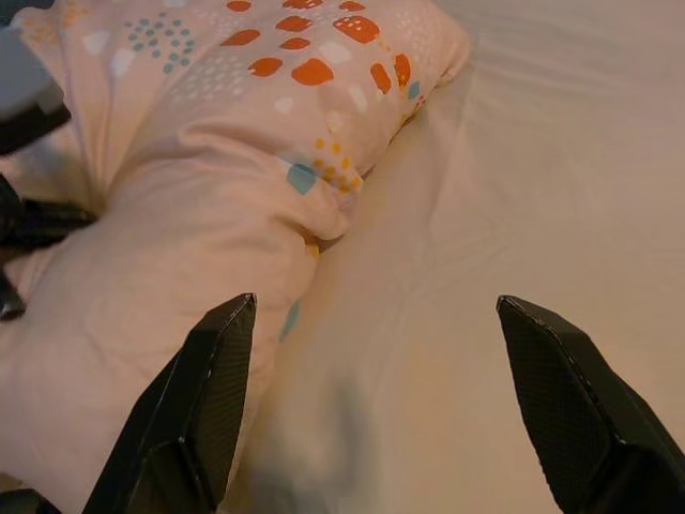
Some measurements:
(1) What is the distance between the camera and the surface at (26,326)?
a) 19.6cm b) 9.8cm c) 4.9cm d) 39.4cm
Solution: a)
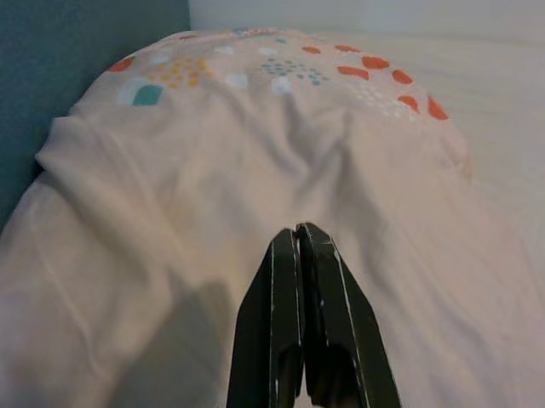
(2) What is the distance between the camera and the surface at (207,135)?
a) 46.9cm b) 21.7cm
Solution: b)
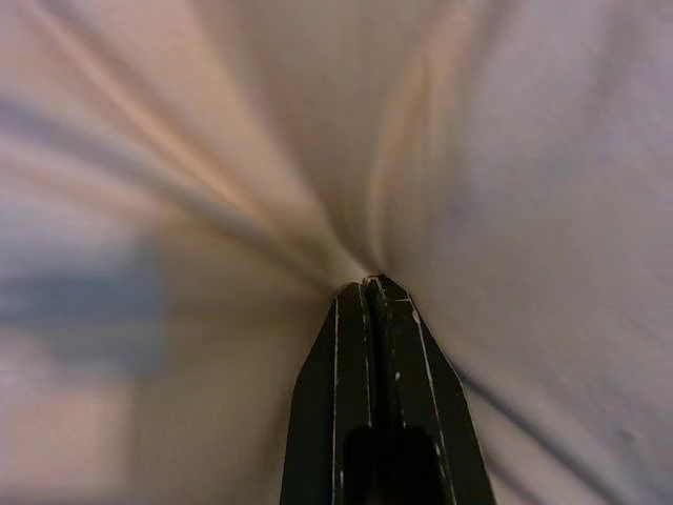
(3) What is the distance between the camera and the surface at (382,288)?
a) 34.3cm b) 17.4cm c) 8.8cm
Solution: c)
